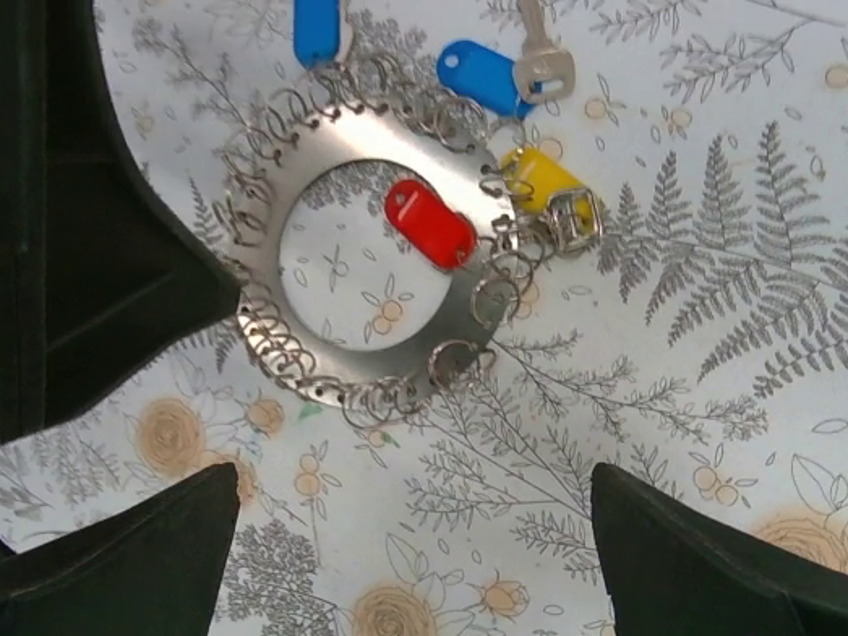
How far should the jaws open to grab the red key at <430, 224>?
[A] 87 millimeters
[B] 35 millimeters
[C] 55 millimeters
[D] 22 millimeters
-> [D] 22 millimeters
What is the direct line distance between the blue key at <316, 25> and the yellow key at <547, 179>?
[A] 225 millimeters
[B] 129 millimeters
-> [B] 129 millimeters
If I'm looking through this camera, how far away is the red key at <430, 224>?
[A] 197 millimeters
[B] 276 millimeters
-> [B] 276 millimeters
